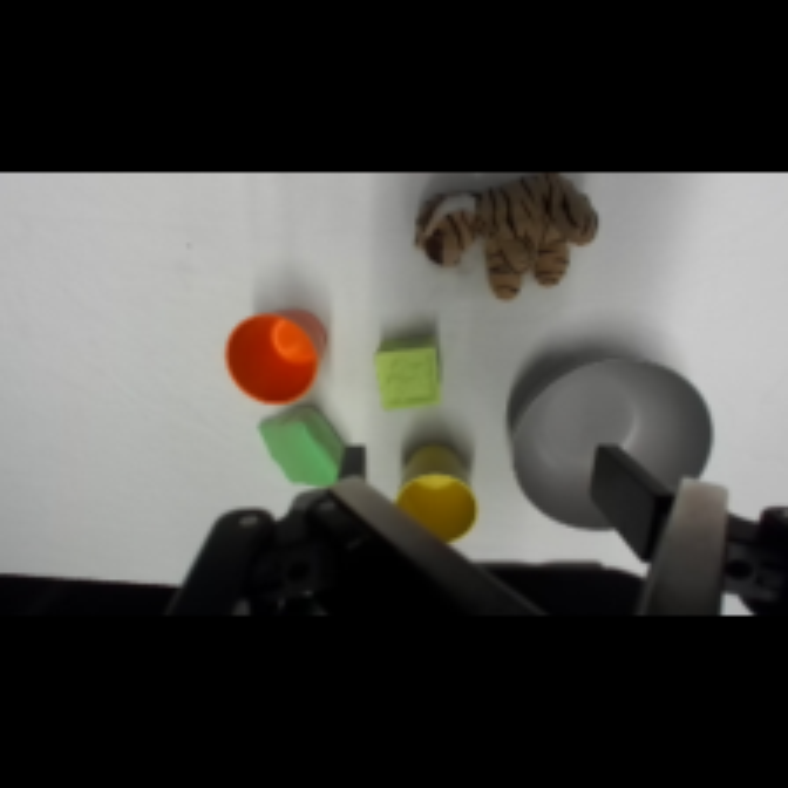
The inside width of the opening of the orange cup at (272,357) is 75mm.
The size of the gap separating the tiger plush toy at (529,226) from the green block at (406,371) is 64mm.
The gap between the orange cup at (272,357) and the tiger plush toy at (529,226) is 112mm.
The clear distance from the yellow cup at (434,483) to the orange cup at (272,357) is 122mm.
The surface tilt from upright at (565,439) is 88 deg.
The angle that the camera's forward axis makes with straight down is 20 deg.
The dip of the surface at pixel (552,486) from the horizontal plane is 60 deg.
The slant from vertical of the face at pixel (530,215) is 79 deg.
